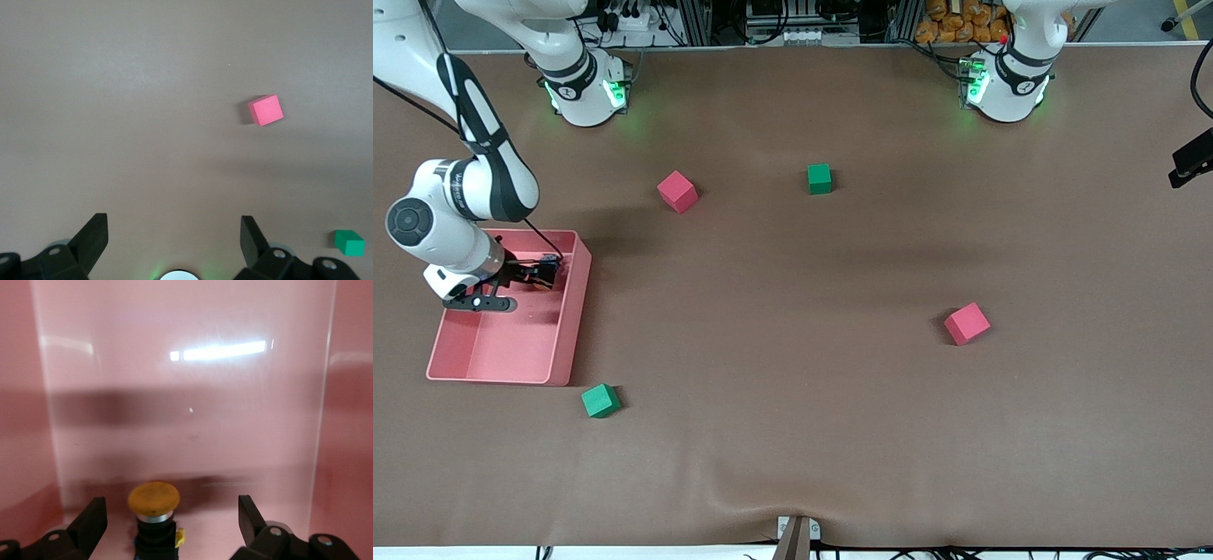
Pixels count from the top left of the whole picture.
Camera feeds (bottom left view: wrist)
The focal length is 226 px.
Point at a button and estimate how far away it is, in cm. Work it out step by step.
Location: (154, 514)
Edges: (127, 500), (179, 497)
Span in pixels = √((179 − 127)² + (500 − 497)²) = 52 px
Real span ≈ 4.0 cm
Depth = focal length × real span / span in pixels = 226 × 4.0 / 52 = 17.4 cm
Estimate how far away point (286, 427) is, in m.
0.180
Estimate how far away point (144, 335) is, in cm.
16.4
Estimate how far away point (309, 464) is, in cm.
18.7
